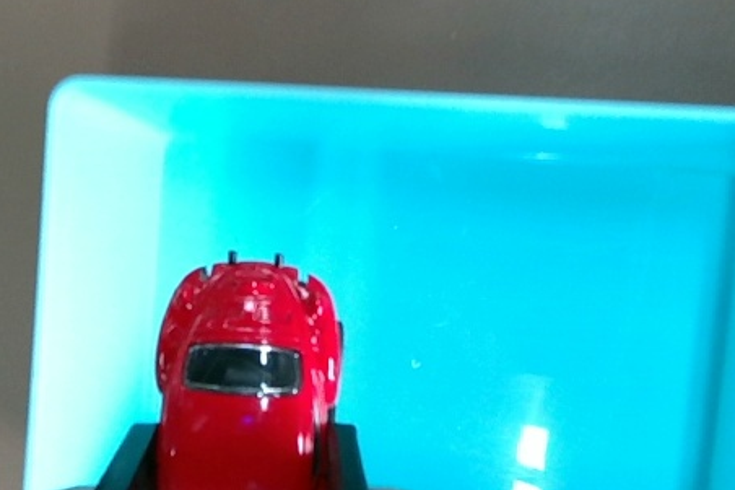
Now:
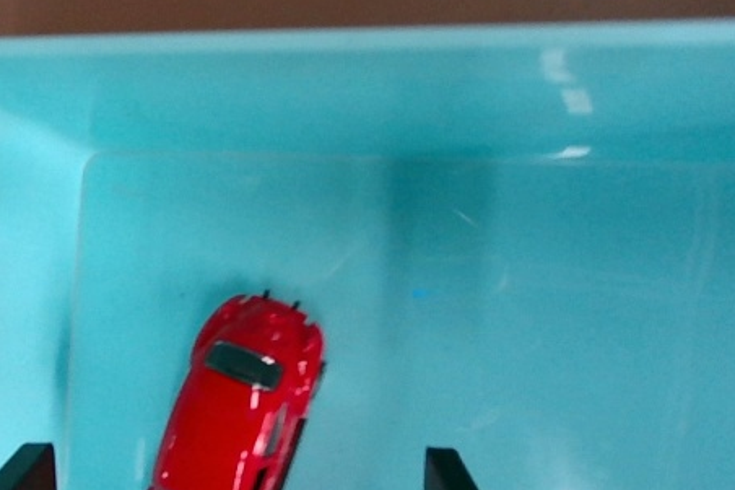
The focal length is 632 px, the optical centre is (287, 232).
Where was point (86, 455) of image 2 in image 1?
hidden
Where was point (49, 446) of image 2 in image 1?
on the gripper
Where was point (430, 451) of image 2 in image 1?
on the gripper
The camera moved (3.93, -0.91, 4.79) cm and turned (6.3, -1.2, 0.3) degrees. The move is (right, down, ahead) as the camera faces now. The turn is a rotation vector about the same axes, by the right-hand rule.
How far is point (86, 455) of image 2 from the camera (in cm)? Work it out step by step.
In image 1: hidden, so can't triangulate
Depth ≈ 26.3 cm
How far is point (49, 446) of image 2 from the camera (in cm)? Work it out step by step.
In image 1: it moves with the camera, so can't triangulate
Depth ≈ 14.7 cm
